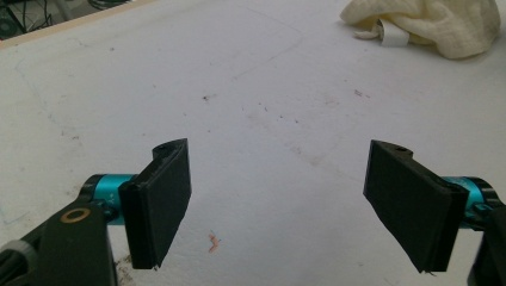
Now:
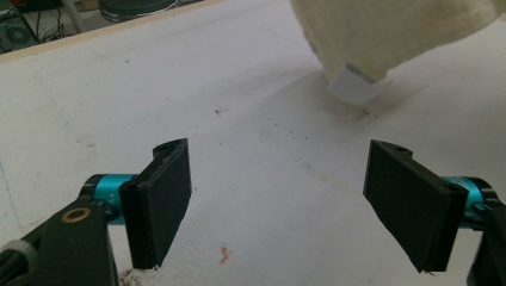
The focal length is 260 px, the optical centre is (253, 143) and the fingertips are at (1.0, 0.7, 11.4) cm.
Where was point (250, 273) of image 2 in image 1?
[239, 260]
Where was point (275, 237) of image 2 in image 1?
[264, 224]
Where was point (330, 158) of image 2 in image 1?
[320, 142]
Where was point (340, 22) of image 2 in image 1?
out of view
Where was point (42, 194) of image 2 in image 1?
[27, 189]
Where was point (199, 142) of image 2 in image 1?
[187, 130]
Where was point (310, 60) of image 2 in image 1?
[302, 41]
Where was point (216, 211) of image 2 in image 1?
[204, 200]
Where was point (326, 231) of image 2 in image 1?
[317, 216]
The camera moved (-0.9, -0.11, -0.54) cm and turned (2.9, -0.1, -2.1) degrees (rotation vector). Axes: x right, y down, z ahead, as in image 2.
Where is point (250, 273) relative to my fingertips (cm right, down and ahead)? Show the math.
Match in image 1: (239, 260)
Lens distortion: small
Corrected for the turn = (239, 260) rotated by (-2.9, 0.1, 2.1) degrees = (234, 276)
Shift in x = 234 - 250 = -16 px
Pixels from centre = 234 - 253 = -19 px
Depth = (focal length * move right - pixels from centre * move ahead) / shift = (260 * (-0.9) - (-19) * (-0.54)) / (-16) = (-234 - 10.26) / (-16) = -244.26 / (-16) = 15.3 cm
Right of the camera = (x - centre x) * depth / focal length = (250 - 253) * 15.3 / 260 = -0.2 cm
Down from the camera = (y - centre y) * depth / focal length = (273 - 143) * 15.3 / 260 = 7.7 cm
From the fingertips = (right, down, depth) - fingertips = (-0.2, 7.7, 15.3) - (1.0, 0.7, 11.4) = (-1.2, 7.0, 3.9) cm
If I closed now, would that point be between the fingertips? no
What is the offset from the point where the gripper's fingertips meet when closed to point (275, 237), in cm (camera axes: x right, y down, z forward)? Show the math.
Match in image 1: (264, 224)
Lens distortion: small
Corrected for the turn = (264, 224) rotated by (-2.9, 0.1, 2.1) degrees = (261, 239)
Shift in x = 261 - 275 = -14 px
Pixels from centre = 261 - 253 = 8 px
Depth = (focal length * move right - pixels from centre * move ahead) / shift = (260 * (-0.9) - 8 * (-0.54)) / (-14) = (-234 - (-4.32)) / (-14) = -229.68 / (-14) = 16.4 cm
Right of the camera = (x - centre x) * depth / focal length = (275 - 253) * 16.4 / 260 = 1.4 cm
Down from the camera = (y - centre y) * depth / focal length = (237 - 143) * 16.4 / 260 = 5.9 cm
From the fingertips = (right, down, depth) - fingertips = (1.4, 5.9, 16.4) - (1.0, 0.7, 11.4) = (0.4, 5.2, 5.0) cm
If I closed now, would that point be between the fingertips? no
